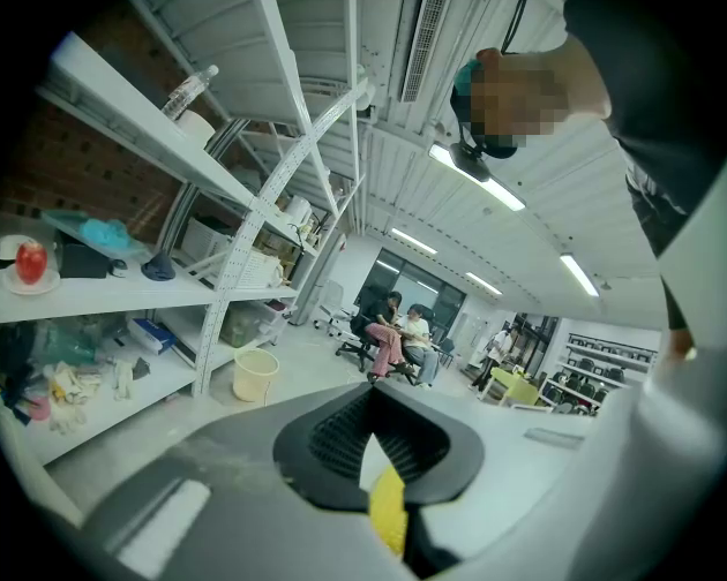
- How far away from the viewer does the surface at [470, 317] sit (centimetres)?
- About 473.1 centimetres
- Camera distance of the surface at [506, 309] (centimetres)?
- About 442.6 centimetres
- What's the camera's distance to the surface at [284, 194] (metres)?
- About 1.505 metres
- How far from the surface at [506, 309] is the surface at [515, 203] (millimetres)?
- About 4379 millimetres
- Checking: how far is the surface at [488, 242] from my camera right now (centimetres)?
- About 286.0 centimetres
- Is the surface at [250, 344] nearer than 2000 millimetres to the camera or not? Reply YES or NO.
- YES
